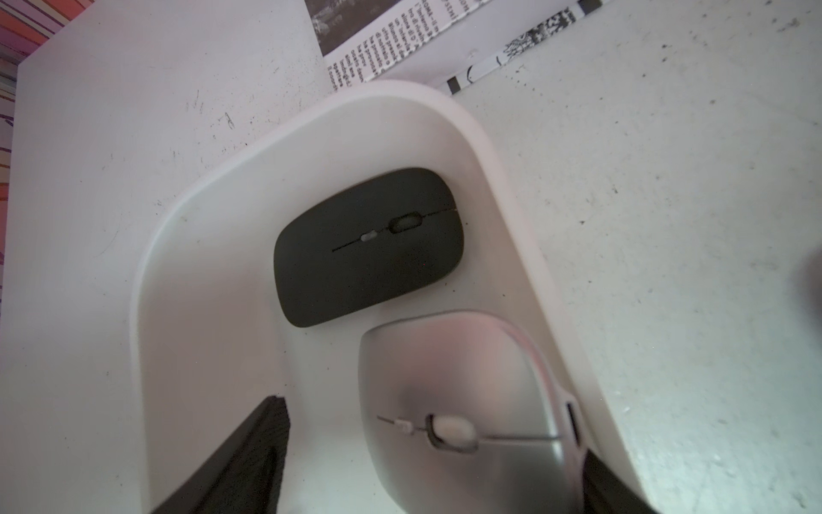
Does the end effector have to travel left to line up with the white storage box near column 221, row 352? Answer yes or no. Yes.
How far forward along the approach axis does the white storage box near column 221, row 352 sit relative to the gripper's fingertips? 4.7 cm.
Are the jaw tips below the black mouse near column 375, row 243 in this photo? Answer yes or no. Yes.
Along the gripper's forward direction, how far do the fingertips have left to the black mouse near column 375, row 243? 6.4 cm.
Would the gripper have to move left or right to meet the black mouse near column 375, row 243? Left.
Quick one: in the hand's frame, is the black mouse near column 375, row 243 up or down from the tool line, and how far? Up: 2.9 cm.
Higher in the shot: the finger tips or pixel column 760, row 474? The finger tips.
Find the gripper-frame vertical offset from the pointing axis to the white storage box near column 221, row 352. Down: 2.1 cm.
